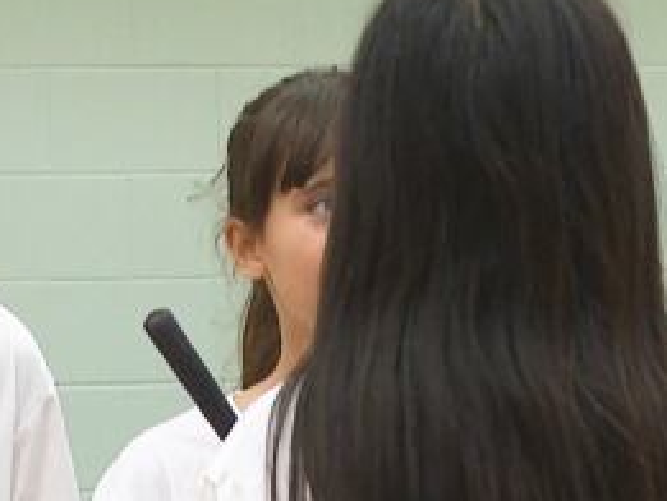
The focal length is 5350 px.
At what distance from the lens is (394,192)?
3875 millimetres

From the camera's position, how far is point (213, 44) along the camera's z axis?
967 cm

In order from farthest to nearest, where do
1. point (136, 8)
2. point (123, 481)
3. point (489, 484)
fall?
point (136, 8) → point (123, 481) → point (489, 484)

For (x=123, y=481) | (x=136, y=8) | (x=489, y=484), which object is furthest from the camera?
(x=136, y=8)

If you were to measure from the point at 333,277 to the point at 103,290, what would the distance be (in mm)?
5681

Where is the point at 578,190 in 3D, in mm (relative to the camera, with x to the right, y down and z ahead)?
(178, -43, 3879)

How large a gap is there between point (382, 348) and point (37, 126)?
5688mm

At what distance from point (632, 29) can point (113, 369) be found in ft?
3.89

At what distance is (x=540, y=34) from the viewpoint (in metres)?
3.88

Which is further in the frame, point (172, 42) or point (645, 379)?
point (172, 42)

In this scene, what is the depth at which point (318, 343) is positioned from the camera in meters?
3.92

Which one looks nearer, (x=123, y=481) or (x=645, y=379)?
(x=645, y=379)

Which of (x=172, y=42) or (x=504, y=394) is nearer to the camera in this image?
(x=504, y=394)

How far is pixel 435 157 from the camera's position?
386 centimetres

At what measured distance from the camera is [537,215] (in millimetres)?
3855

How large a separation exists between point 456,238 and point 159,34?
5.77 meters

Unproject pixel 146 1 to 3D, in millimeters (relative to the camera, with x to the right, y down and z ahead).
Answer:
(-334, -447, 9586)

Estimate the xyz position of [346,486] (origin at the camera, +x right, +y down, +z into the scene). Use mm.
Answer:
(9, 166, 3757)

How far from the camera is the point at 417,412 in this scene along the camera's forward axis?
378 cm

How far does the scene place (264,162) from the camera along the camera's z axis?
5.96 meters

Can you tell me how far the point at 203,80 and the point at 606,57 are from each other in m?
5.76

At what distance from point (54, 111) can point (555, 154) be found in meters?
5.68

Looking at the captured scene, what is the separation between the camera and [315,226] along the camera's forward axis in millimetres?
5868
